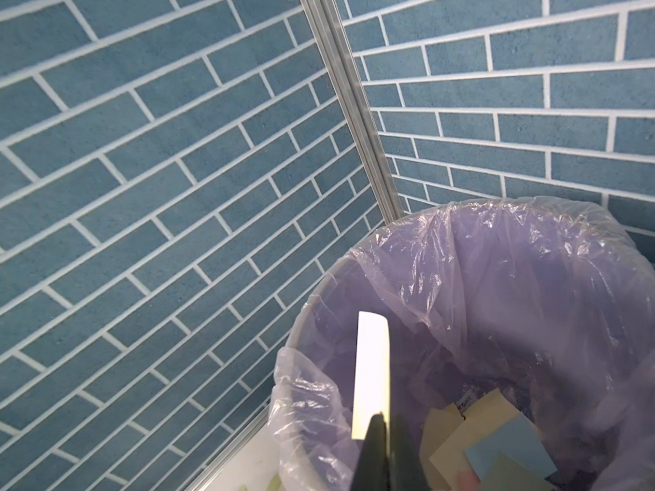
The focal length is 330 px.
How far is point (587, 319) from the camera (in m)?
0.25
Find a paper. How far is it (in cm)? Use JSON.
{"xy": [515, 440], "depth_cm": 32.2}
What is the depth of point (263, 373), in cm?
58.2
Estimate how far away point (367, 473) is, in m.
0.07
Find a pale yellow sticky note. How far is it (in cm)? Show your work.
Pixel: (492, 412)
Edges: (443, 478), (502, 395)
Apparent size = sqrt((502 - 443)^2 + (478 - 395)^2) = 102 px
Actual size ≈ 10.6 cm
Distance from the camera = focal length * actual size / apparent size = 330 * 10.6 / 102 = 34.3 cm
